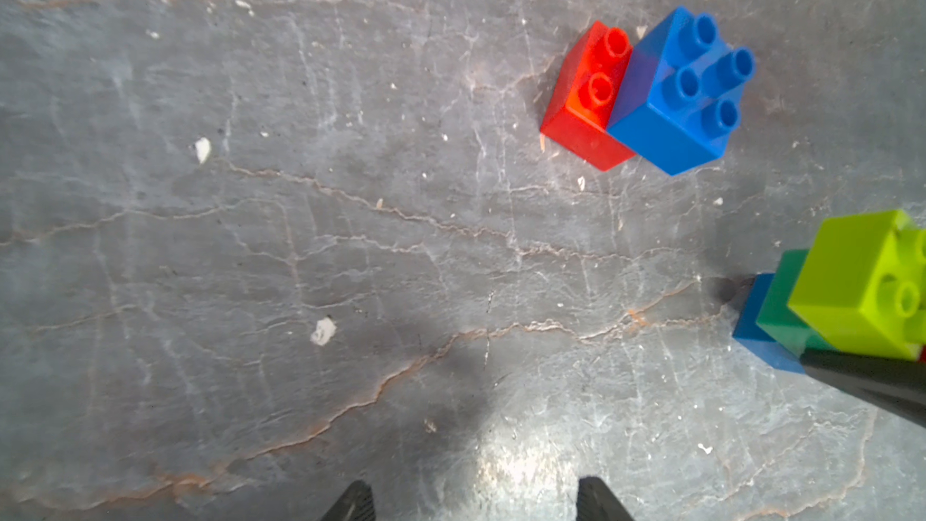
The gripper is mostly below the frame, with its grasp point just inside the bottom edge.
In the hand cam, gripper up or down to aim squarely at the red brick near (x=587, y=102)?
Up, as the camera sees it.

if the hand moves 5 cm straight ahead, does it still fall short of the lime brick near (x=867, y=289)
no

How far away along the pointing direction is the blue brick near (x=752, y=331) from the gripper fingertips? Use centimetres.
Still 7.1 cm.

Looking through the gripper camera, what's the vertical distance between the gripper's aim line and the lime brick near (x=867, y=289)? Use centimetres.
Looks like 4.2 cm up.

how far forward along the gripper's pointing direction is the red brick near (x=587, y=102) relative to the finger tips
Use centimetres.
About 6.7 cm along the axis.

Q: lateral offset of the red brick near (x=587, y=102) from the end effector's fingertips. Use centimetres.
Roughly 3.8 cm right for the red brick near (x=587, y=102).

